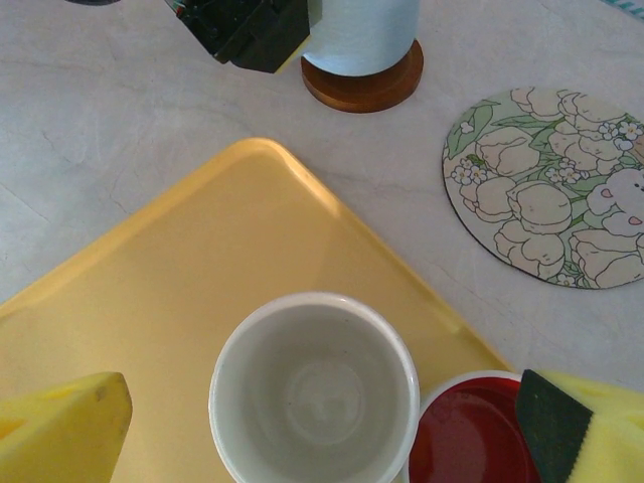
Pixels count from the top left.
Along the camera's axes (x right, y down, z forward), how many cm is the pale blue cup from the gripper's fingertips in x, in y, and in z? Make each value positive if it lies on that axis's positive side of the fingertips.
3.0, -18.5, 19.2
